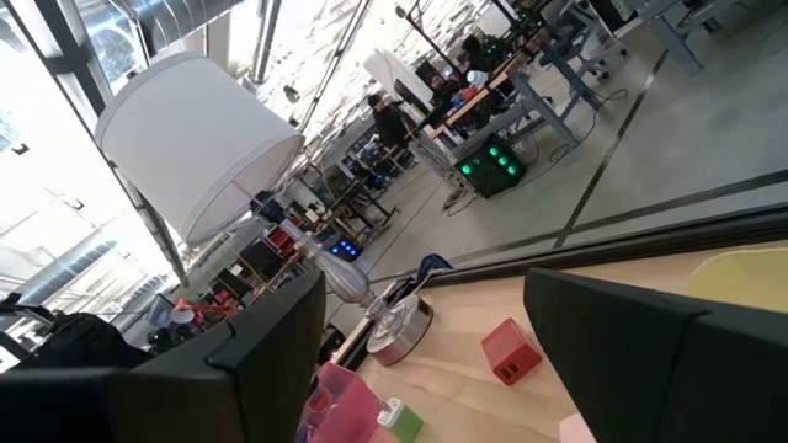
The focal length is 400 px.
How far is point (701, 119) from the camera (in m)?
2.10
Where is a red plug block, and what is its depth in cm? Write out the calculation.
Location: (512, 356)
Edges: (492, 332), (526, 373)
Apparent span = √((526 − 492)² + (373 − 332)²) = 53 px
Physical span ≈ 5.4 cm
Depth = focal length × physical span ÷ apparent span = 400 × 5.4 ÷ 53 = 40.8 cm
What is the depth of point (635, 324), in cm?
6.7
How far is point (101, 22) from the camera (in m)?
2.16
